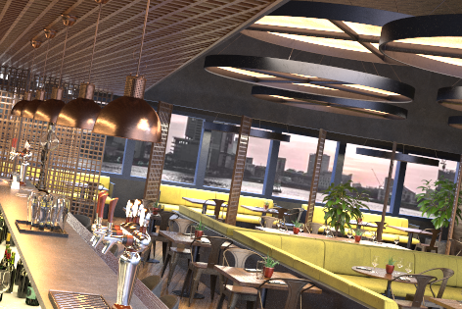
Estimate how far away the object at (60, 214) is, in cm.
499.7
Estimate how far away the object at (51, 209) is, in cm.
509.5
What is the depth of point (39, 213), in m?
4.920
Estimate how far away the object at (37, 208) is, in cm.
518.9
